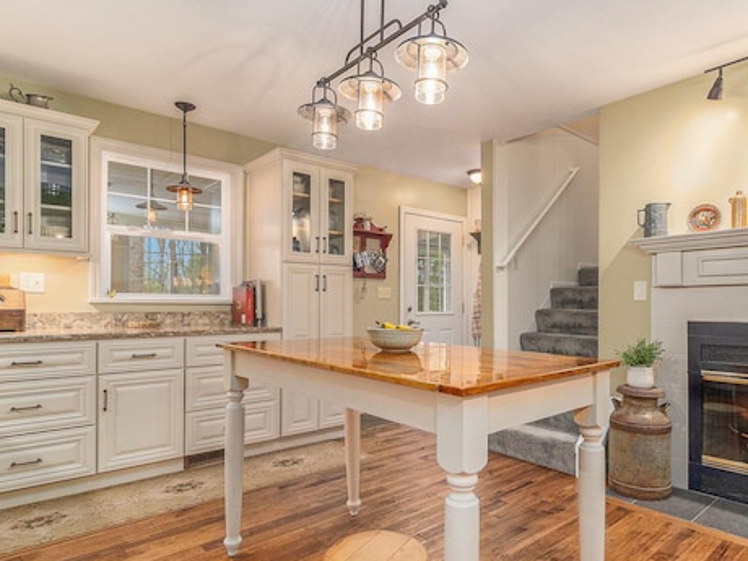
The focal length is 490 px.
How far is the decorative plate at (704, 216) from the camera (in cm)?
290.2
